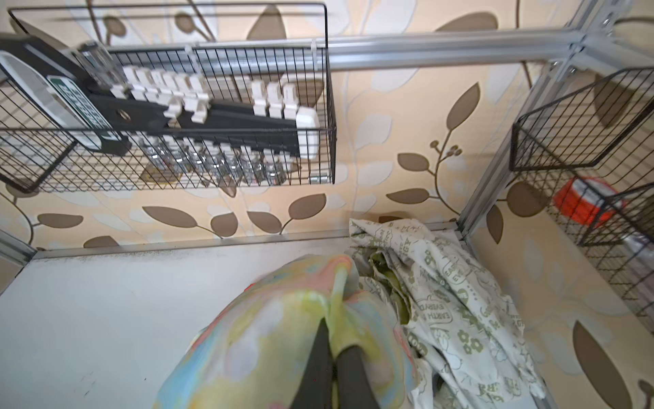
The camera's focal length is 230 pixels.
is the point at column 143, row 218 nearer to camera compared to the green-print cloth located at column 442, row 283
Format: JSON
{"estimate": false}

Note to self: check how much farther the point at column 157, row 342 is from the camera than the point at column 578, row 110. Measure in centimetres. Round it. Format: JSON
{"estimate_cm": 12}

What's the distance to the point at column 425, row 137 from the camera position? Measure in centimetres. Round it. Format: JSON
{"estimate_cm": 46}

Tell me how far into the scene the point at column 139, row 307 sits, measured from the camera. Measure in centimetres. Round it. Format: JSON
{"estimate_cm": 50}

